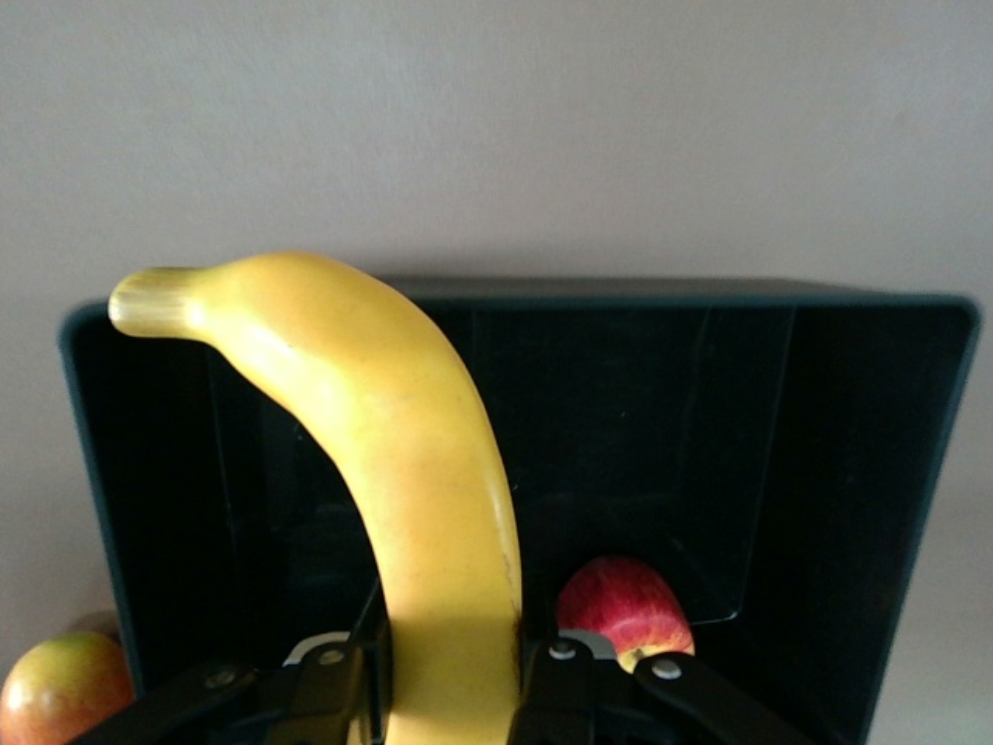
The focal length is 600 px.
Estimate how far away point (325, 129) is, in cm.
25.8
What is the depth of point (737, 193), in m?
0.301
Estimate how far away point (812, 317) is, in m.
0.312
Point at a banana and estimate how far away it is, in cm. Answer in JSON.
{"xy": [321, 337], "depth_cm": 12.5}
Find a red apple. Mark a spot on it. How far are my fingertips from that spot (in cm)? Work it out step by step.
Where the fingertips would meet: pixel (463, 606), depth ≈ 16.4 cm
Red apple: pixel (618, 598), depth ≈ 30.6 cm
Forward = object depth - fingertip depth = 30.6 - 16.4 = 14.2 cm
Right of the fingertips ≈ 7.0 cm
Down from the fingertips ≈ 4.9 cm
Distance = √(forward² + right² + down²) = √(14.2² + 7.0² + 4.9²) = 16.6 cm
